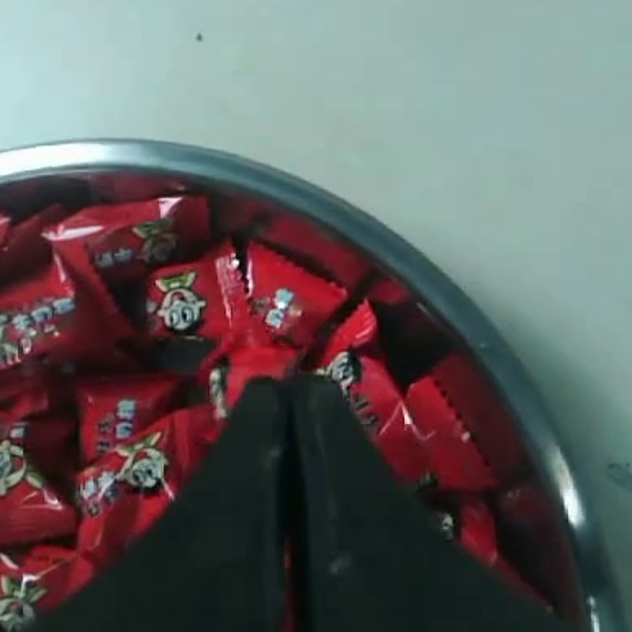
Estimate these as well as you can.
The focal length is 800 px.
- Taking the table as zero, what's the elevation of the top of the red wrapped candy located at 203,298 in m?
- 0.023 m
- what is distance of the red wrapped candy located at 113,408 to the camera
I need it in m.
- 0.201 m
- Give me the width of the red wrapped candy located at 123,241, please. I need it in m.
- 0.019 m
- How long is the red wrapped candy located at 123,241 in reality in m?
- 0.036 m
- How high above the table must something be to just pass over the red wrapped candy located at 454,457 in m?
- 0.023 m
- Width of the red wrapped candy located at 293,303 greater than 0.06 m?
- No
